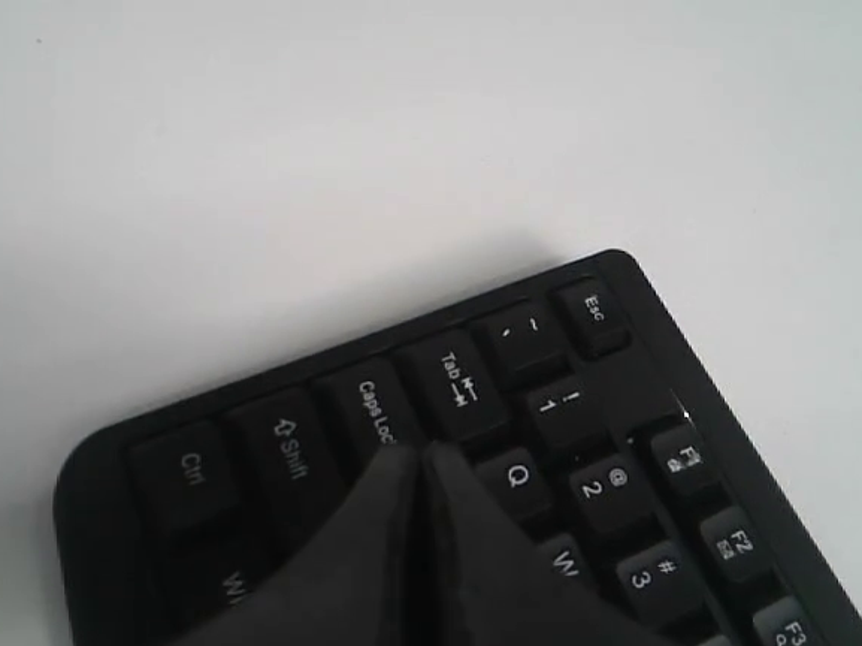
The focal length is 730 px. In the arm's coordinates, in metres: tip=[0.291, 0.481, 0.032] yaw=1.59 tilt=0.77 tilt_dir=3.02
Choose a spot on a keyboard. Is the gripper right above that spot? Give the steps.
Keyboard: pixel (590, 494)
Spot straight below the gripper: (382, 564)
Error right in the picture ≈ 0.040 m
Error up in the picture ≈ 0.012 m
Picture right, in the arm's axes = (cos(yaw), sin(yaw)) = (cos(1.59), sin(1.59)) = (-0.019, 1.000)
Picture up, in the arm's axes = (-sin(yaw), cos(yaw)) = (-1.000, -0.019)
Move = error right · picture right + error up · picture up = 0.040 · (-0.019, 1.000) + 0.012 · (-1.000, -0.019) = (-0.013, 0.040) m
Goal = tip + move = (0.291, 0.481) + (-0.013, 0.040) = (0.278, 0.521) m
Length of the move = √((-0.013)² + 0.040²) = 0.042 m
Lined up (within 0.02 m)? 0.042 ≥ 0.02, so no
